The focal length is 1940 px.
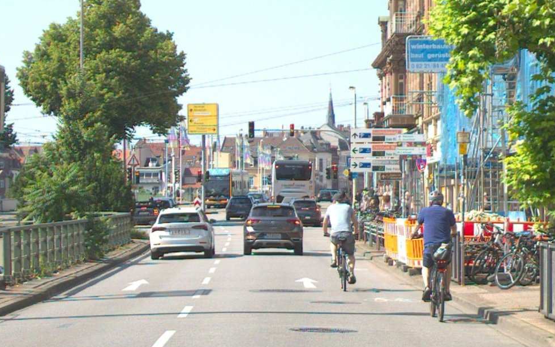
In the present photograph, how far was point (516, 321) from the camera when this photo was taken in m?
26.0

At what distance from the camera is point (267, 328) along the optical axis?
23741 mm

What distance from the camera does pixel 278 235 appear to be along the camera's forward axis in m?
56.7

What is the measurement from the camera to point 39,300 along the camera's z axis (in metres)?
31.4

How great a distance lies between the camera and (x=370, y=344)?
21.2 meters

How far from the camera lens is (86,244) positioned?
151 feet

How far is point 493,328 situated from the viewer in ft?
81.6

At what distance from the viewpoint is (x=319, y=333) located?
2285 centimetres
